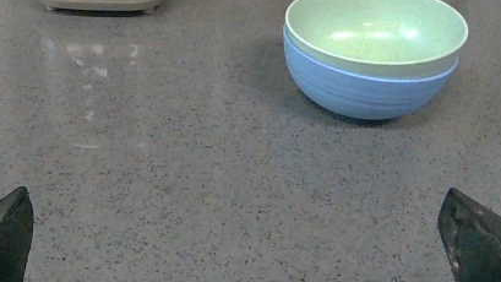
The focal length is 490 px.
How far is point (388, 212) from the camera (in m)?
0.31
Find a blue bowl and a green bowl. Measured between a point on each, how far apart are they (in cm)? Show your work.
Blue bowl: pixel (350, 95), depth ≈ 35.4 cm
Green bowl: pixel (366, 28), depth ≈ 44.4 cm
Difference across the image ≈ 7.6 cm
Depth difference = 44.4 − 35.4 = 9.0 cm
Straight-line distance = √(difference across the image² + depth difference²) = √(7.6² + 9.0²) = 11.8 cm
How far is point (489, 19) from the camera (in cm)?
58.5
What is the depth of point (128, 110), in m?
0.39
